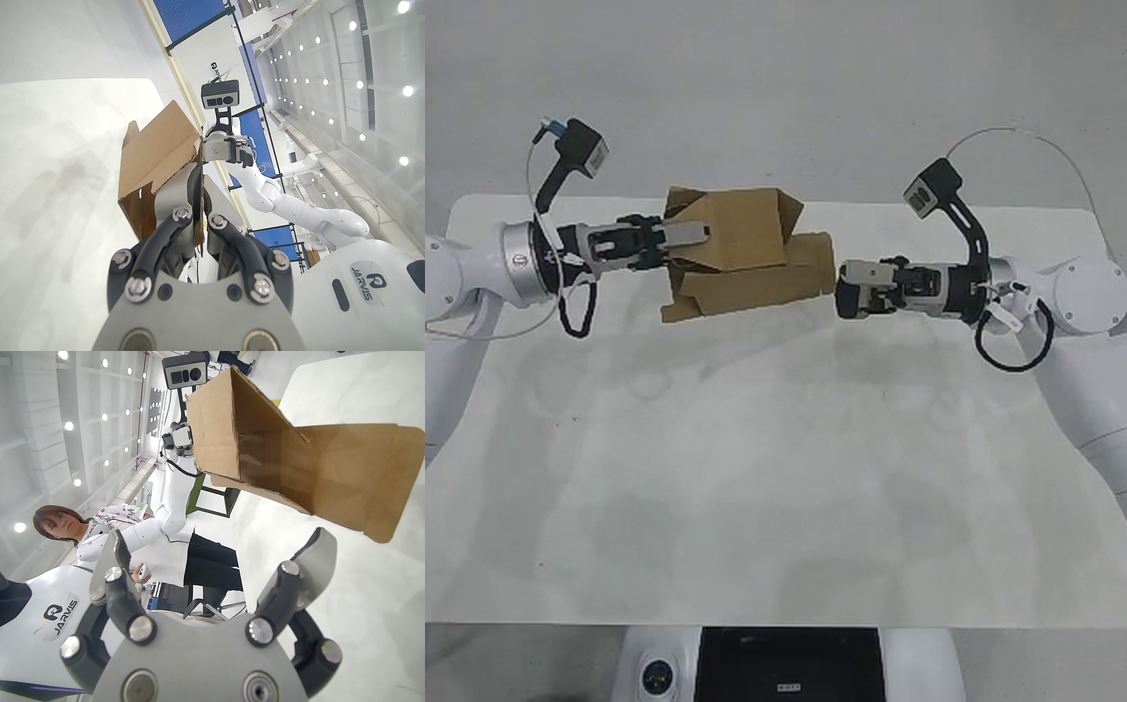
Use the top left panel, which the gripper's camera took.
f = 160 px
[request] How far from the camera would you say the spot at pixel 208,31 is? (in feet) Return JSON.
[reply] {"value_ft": 8.0}
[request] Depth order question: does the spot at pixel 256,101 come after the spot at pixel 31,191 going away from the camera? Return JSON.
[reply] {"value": true}
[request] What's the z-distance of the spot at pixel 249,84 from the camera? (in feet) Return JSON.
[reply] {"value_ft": 8.9}
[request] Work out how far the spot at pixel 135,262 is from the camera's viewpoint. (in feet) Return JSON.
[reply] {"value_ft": 0.2}
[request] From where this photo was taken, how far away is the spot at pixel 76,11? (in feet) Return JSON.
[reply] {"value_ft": 3.4}
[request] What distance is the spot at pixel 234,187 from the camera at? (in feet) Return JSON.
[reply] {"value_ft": 12.3}
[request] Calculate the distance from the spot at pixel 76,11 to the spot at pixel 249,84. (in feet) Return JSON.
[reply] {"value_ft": 7.8}
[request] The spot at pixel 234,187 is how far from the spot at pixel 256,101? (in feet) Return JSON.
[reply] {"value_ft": 6.0}
